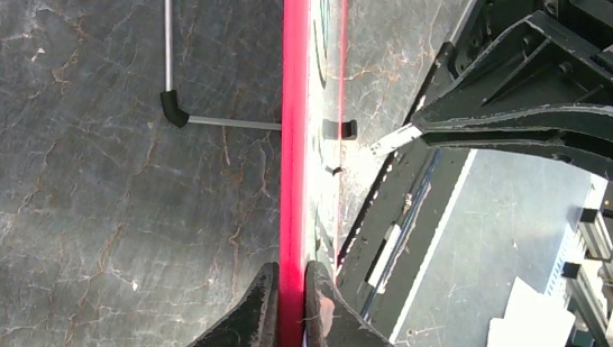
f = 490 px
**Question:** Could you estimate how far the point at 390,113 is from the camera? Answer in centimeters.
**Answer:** 48.5 centimeters

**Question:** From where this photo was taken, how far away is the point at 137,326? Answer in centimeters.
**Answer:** 31.4 centimeters

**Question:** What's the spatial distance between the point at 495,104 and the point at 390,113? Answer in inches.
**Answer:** 8.7 inches

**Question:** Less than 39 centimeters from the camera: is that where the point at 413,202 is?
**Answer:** no

